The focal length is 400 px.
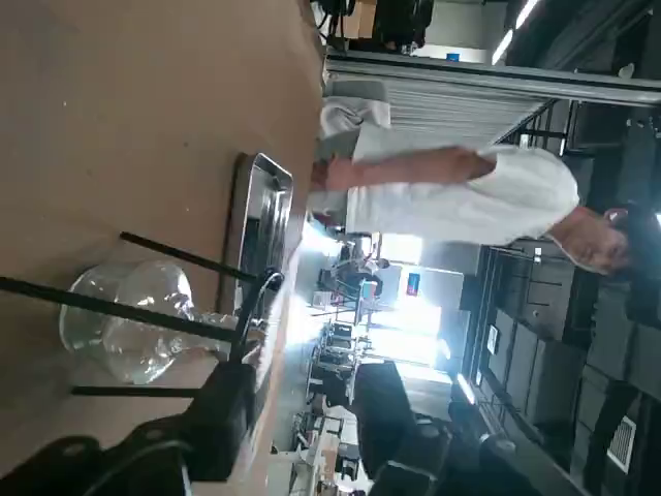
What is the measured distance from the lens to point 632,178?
3.92 meters

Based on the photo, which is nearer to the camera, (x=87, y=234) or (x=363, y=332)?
(x=87, y=234)

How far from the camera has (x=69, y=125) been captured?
0.22 meters

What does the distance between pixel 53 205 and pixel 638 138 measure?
16.394 ft

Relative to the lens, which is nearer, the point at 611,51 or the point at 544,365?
the point at 611,51

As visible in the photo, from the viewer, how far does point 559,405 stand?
4652 mm

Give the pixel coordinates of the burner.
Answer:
(123, 328)

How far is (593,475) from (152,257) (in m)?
4.86

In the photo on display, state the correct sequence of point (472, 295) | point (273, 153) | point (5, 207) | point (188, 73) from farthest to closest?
point (472, 295) → point (273, 153) → point (188, 73) → point (5, 207)

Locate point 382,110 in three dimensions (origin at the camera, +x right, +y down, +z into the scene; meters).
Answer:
(0.207, -0.603, 1.689)

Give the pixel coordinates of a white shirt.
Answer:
(453, 196)

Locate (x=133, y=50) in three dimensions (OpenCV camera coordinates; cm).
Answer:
(-13.1, -13.2, 25.9)

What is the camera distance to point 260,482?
2.745 feet

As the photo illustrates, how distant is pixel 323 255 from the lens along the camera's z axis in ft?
19.45

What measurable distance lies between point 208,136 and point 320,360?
20.951 feet

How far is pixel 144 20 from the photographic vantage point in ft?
0.87

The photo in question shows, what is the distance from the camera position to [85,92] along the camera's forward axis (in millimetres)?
225

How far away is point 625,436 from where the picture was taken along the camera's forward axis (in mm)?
3500

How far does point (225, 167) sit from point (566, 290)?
509.7cm
